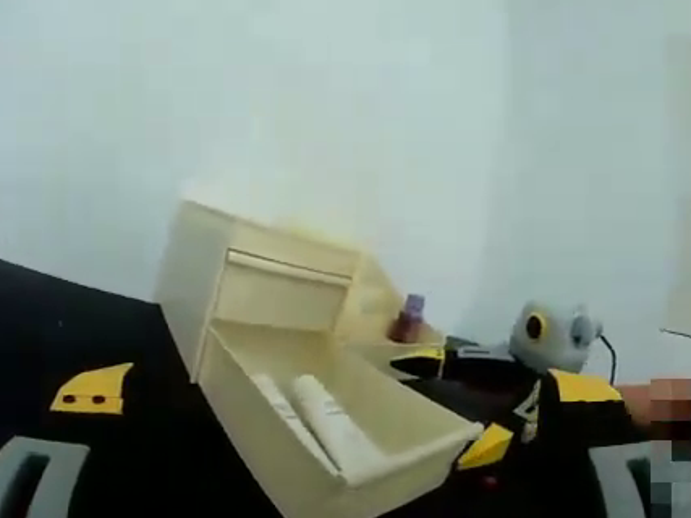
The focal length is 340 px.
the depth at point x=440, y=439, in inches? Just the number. 6.8
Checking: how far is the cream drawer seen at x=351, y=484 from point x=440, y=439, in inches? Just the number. 2.8
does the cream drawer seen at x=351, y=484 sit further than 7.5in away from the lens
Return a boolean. false
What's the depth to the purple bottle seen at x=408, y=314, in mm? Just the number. 472
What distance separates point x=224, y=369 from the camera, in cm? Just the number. 21.5
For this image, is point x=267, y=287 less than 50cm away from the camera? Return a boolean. true
